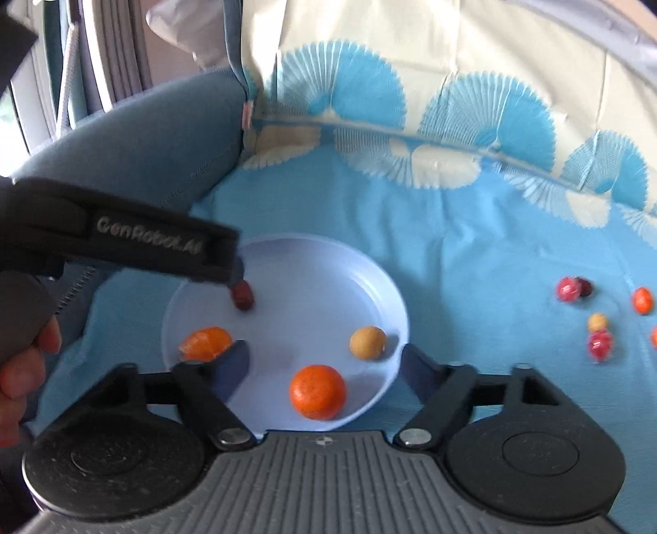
Which appears later when sweeping across the photo from right to left, the dark red date near x=242, y=298 or the tan longan near x=368, y=342?
Answer: The dark red date.
If someone behind the camera can't find the dark red date near x=242, y=298, should I say check to the right or left of the tan longan near x=368, y=342?
Answer: Left.
